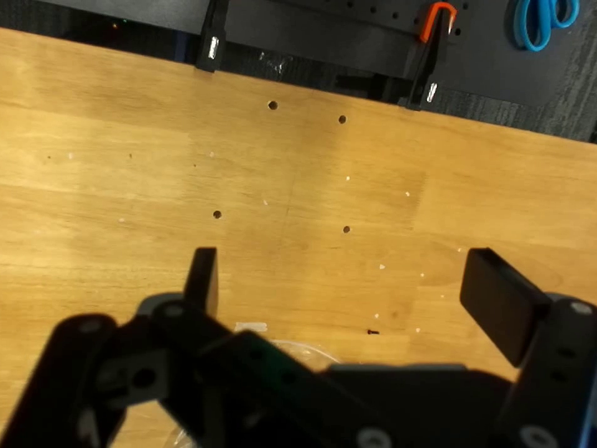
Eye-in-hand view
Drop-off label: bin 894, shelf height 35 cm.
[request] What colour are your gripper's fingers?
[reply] Your gripper's fingers are black.
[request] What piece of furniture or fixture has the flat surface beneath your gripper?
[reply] Workbench
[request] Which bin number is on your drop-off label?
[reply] Bin 894
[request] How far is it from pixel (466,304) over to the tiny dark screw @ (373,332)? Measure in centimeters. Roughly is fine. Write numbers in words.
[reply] Forty-eight centimetres.
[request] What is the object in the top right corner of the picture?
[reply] It is a pair of scissors.
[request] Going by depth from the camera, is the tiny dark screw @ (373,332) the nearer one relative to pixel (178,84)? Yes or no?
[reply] No.
